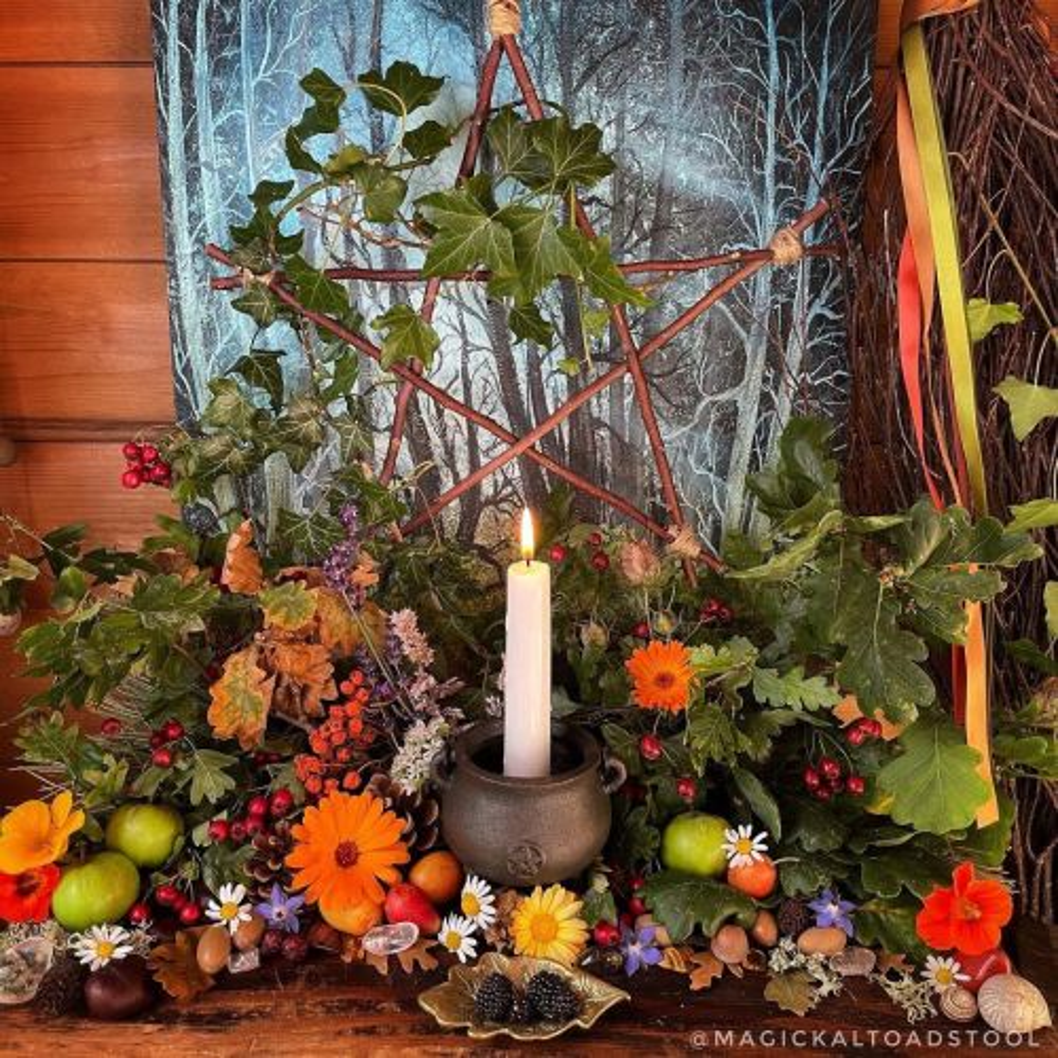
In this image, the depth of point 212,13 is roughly 89.6 cm.
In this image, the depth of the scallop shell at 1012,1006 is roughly 75.1 cm.
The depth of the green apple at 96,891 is 79.7 cm.
